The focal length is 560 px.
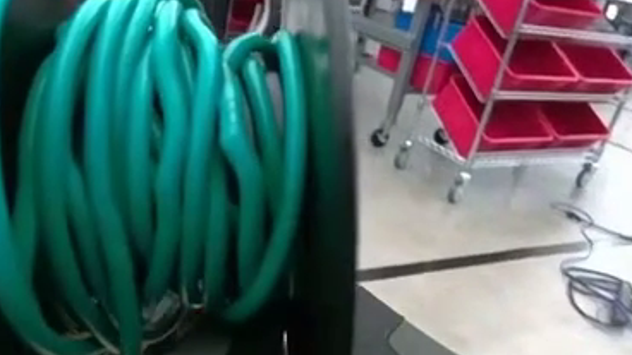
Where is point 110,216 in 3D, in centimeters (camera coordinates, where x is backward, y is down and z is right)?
(-7.7, 0.6, -3.0)

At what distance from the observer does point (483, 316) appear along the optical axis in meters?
2.15

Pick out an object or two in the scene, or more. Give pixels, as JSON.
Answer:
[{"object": "dark ring", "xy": [309, 119]}]

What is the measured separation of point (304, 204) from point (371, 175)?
3073 millimetres

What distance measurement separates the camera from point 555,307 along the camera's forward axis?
7.646ft

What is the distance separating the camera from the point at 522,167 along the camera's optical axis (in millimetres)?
3830

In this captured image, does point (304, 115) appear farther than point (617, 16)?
No

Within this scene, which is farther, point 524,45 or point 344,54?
point 524,45

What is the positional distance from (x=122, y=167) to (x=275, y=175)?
0.02 meters

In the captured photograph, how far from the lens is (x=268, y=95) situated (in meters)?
0.09

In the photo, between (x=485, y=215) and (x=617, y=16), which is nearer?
(x=485, y=215)

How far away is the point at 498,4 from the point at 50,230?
9.779ft

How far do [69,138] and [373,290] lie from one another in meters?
2.11

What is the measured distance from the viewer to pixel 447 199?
121.06 inches

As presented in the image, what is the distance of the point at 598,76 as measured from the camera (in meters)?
3.36

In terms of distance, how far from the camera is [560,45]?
317.2 cm

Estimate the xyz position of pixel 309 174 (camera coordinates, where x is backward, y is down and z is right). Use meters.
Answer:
(-0.079, 0.000, -0.001)

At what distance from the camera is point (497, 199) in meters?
3.23
